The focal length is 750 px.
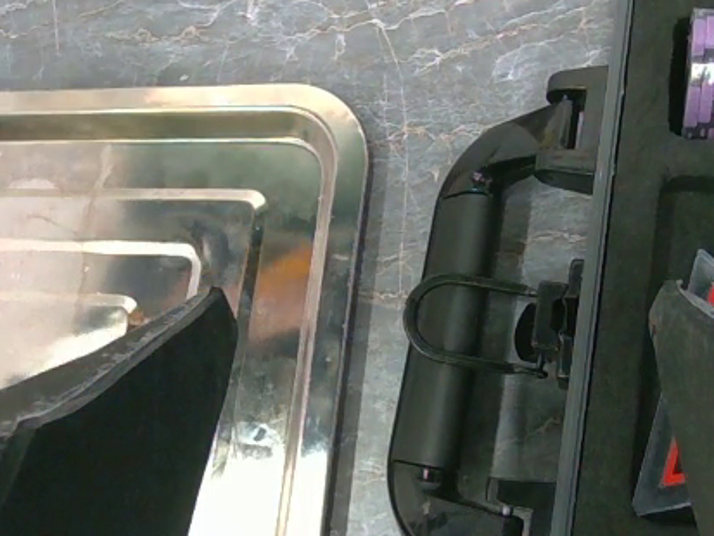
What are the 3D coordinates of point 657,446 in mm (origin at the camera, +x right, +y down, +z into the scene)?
(76, 45, 184)

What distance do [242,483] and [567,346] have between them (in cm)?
12.8

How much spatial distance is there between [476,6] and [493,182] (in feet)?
0.295

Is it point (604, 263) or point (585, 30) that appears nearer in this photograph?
point (604, 263)

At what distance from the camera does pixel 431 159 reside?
27.8cm

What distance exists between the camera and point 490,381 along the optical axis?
0.243 m

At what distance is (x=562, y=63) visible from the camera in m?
0.273

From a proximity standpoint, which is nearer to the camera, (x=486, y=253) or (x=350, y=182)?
(x=486, y=253)

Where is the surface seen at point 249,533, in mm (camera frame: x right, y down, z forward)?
(-34, 88, 261)

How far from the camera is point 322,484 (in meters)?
0.251

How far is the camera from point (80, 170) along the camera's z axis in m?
0.325

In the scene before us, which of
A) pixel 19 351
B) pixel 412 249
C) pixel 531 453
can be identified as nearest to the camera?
pixel 531 453

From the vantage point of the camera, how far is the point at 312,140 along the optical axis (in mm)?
292

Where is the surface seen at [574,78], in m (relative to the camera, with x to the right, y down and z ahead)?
(0.067, -0.058, 0.219)

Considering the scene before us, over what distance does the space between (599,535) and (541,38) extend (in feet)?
0.598

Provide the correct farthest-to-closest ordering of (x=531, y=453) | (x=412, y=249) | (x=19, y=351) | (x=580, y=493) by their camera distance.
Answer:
(x=19, y=351) > (x=412, y=249) > (x=531, y=453) > (x=580, y=493)

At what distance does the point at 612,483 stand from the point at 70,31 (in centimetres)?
30.2

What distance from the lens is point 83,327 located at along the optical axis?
30.3cm

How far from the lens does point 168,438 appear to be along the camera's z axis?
12.0cm

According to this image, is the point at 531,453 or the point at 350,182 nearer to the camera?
the point at 531,453

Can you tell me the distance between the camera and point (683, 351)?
127 mm

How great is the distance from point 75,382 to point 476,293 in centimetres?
15.7

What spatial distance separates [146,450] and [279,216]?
18.5 centimetres
